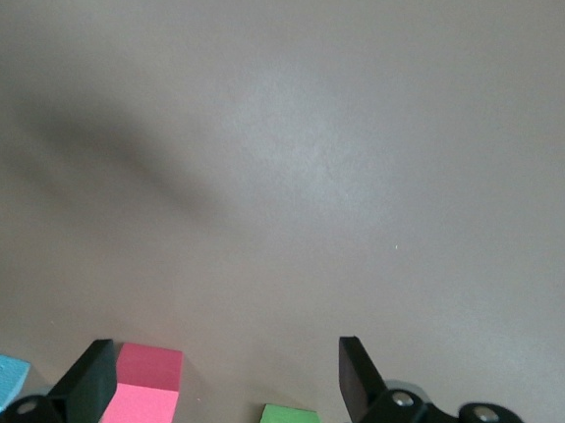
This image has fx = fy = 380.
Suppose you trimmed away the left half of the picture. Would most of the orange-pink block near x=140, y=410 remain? no
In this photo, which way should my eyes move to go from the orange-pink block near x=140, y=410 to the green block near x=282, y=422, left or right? right
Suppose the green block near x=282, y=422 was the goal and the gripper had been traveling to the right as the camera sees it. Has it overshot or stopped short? stopped short
